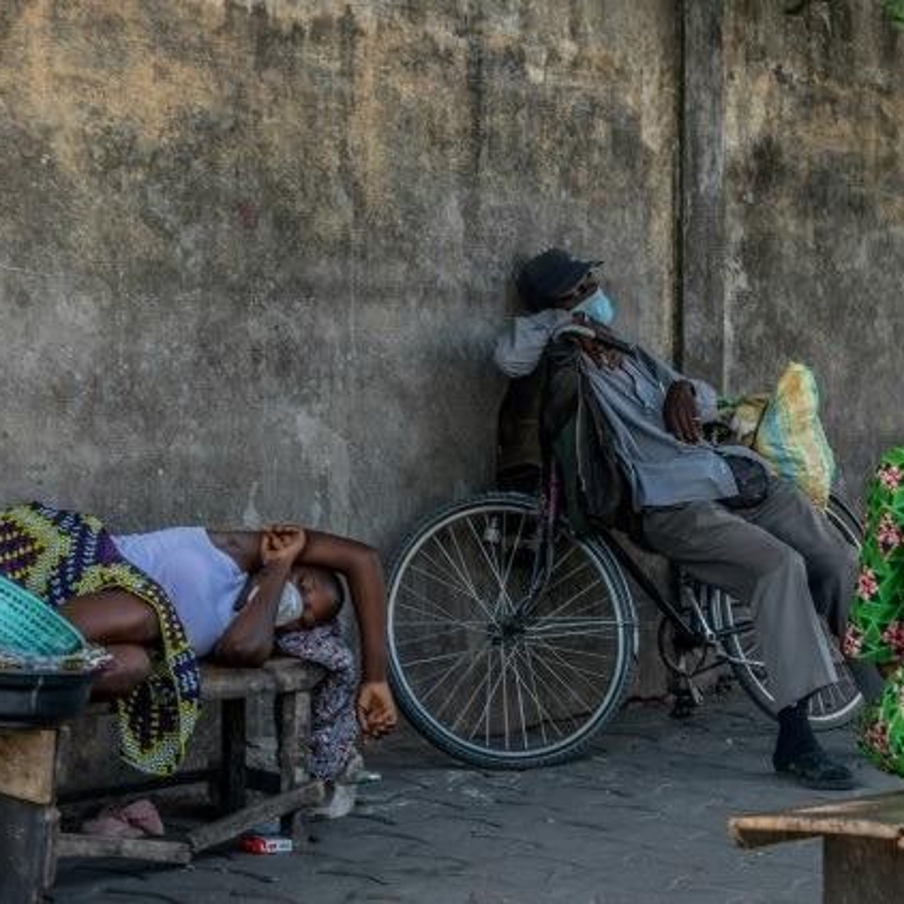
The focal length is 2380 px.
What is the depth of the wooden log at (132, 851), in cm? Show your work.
Opposite edges: (55, 845), (193, 852)
Physical span ≈ 32.2 cm
Span in the image = √((193 − 55)² + (852 − 845)²) = 138 px
Depth = focal length × physical span / span in the image = 2380 × 32.2 / 138 = 555.3 cm
